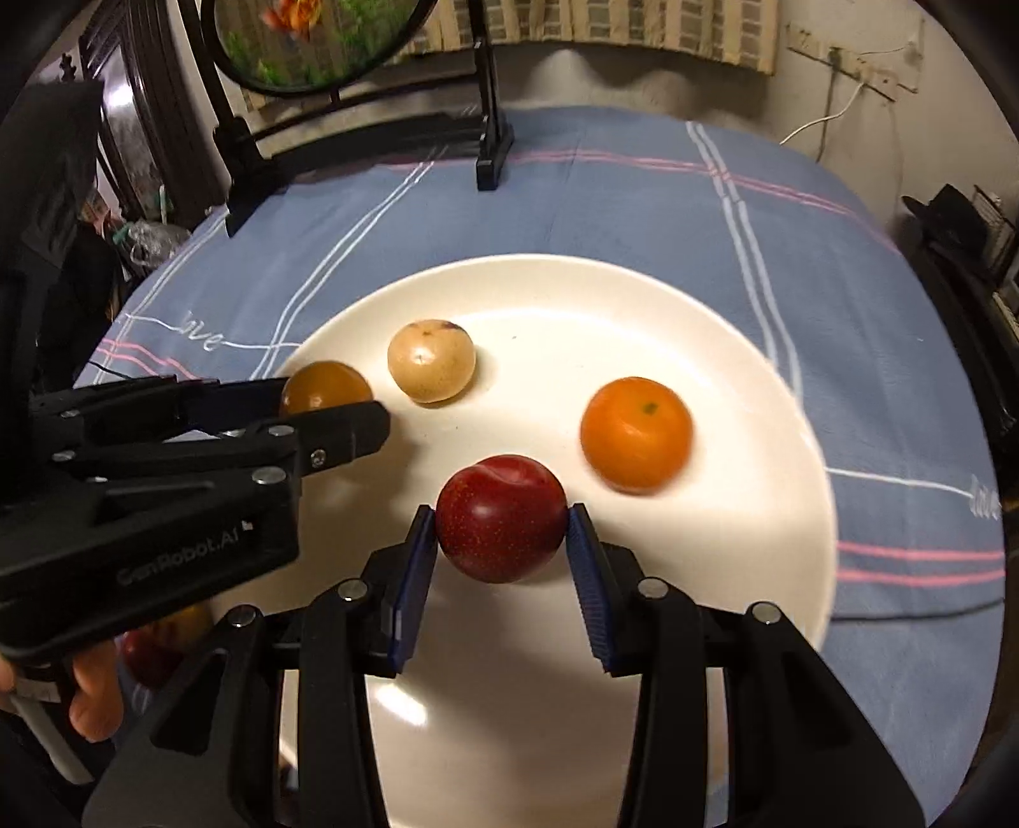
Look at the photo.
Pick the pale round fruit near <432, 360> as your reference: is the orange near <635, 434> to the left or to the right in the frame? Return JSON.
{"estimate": "right"}
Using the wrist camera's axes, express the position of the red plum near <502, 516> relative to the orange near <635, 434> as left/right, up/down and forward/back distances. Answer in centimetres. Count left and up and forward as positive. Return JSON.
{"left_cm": 4.5, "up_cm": -2.1, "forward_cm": -2.5}
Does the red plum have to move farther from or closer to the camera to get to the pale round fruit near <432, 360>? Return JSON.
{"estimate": "farther"}
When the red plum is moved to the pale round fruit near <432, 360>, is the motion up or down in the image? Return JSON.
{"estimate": "up"}
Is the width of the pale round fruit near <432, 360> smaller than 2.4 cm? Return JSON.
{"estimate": false}
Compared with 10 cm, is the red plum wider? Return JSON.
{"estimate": false}
